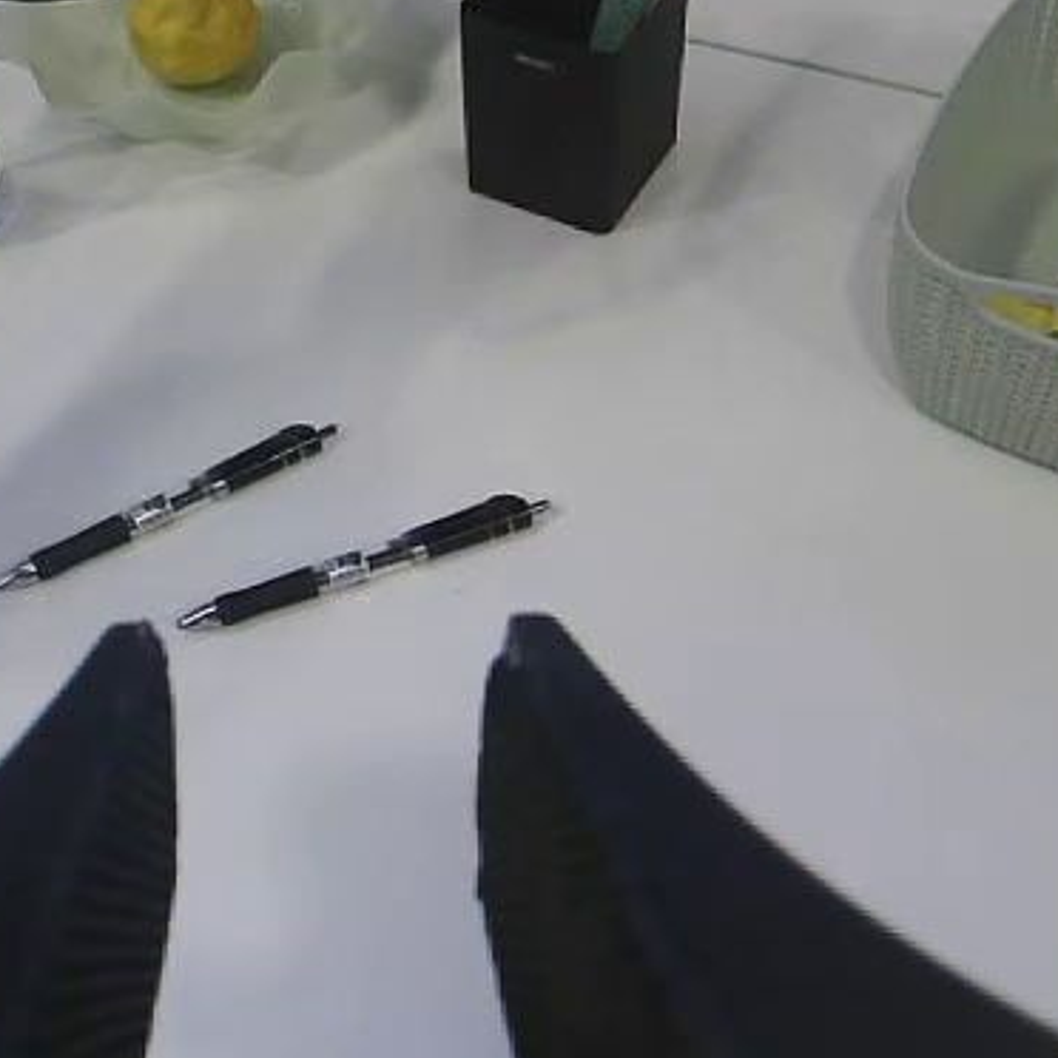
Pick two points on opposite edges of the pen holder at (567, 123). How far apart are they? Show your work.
True size ≈ 9.6 cm
Edges: (465, 66), (677, 88)
Size in the image = √((677 − 465)² + (88 − 66)²) = 213 px
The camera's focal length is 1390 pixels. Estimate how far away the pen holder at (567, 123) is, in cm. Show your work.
Depth = focal length × true size / size in the image = 1390 × 9.6 / 213 = 62.6 cm
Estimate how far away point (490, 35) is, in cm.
58.6
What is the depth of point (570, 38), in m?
0.574
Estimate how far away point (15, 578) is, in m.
0.544
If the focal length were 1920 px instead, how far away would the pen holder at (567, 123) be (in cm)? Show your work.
Depth = focal length × true size / size in the image = 1920 × 9.6 / 213 = 86.5 cm
